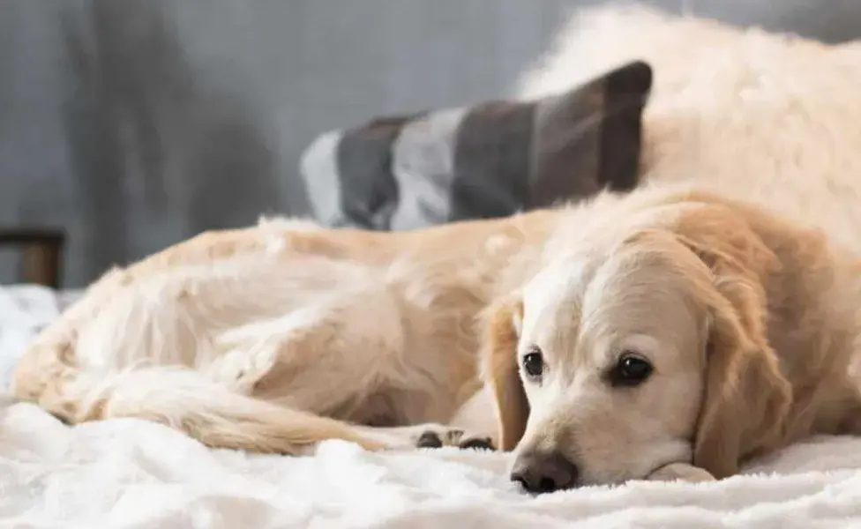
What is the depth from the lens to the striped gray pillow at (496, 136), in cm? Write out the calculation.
Edges: (306, 196), (640, 123)
Real span across the line of sight ≈ 32.3 cm
Apparent span = √((640 - 306)² + (196 - 123)²) = 342 px
Focal length ≈ 2030 px
Depth = focal length × real span / apparent span = 2030 × 32.3 / 342 = 191.7 cm
